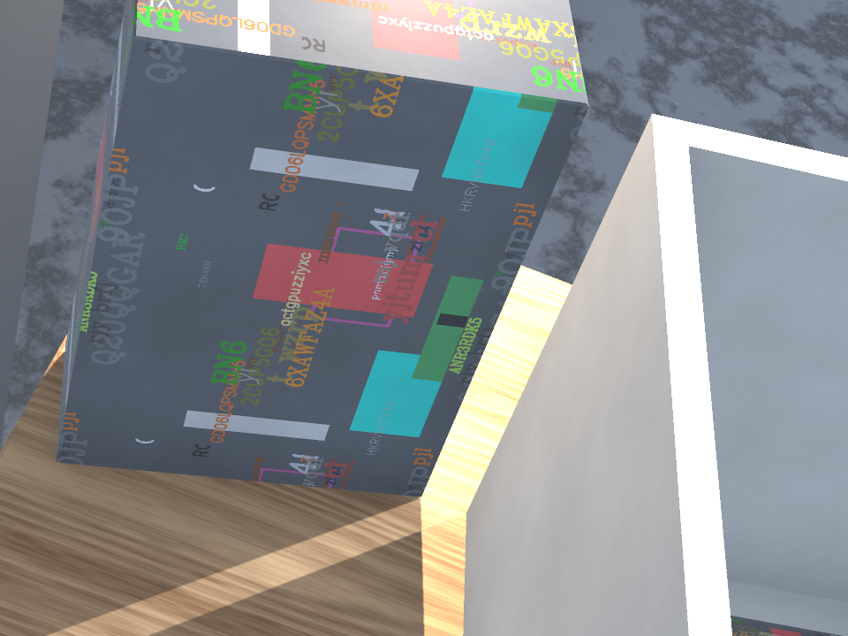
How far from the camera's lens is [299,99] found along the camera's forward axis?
0.576m

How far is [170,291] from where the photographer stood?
63.9 cm

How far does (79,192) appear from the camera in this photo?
6.564 feet

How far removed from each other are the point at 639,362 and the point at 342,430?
19.0cm

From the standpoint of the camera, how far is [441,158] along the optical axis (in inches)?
23.61

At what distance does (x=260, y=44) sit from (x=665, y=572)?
0.677ft

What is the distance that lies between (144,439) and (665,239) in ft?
0.803

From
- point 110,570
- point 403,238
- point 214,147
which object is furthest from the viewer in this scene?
point 110,570

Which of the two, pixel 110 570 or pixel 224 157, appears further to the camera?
pixel 110 570

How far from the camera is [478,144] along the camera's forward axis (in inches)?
23.47

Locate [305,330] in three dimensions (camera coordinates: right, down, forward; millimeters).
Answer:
(-42, 5, 659)

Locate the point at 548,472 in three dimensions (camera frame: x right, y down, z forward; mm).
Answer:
(42, 52, 622)

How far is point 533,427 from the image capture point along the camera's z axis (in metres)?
0.657

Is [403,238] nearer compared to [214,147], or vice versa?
[214,147]

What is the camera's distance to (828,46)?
8.333 feet

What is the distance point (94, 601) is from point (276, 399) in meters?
0.099

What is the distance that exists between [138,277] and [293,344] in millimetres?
65

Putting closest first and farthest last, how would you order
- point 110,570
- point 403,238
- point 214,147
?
point 214,147
point 403,238
point 110,570

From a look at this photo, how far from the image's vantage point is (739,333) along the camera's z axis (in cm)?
64.1

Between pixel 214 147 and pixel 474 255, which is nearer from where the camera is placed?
pixel 214 147

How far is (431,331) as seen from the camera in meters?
0.664

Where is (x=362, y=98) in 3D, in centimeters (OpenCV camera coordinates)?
(-1.9, -6.9, 57.8)

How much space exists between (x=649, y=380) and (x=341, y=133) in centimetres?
13.3
